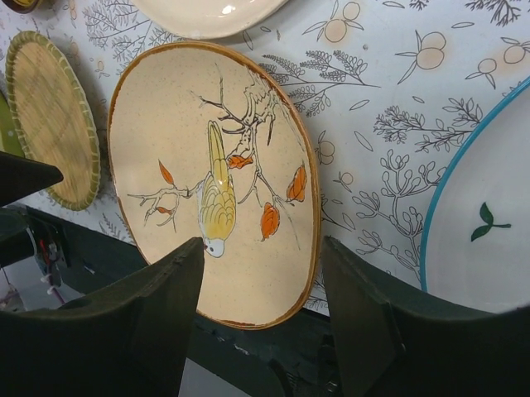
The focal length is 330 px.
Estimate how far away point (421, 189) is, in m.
0.16
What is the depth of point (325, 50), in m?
0.17
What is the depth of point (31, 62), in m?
0.33
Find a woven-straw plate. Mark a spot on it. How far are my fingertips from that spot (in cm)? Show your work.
Where the fingertips would meet: at (262, 244), depth ≈ 14.9 cm
Woven-straw plate: at (50, 111), depth ≈ 34.6 cm
Ahead = object depth - fingertip depth = 34.6 - 14.9 = 19.7 cm
Right of the fingertips ≈ -22.9 cm
Down from the fingertips ≈ -11.7 cm
Straight-line distance = √(ahead² + right² + down²) = √(19.7² + (-22.9)² + (-11.7)²) = 32.4 cm
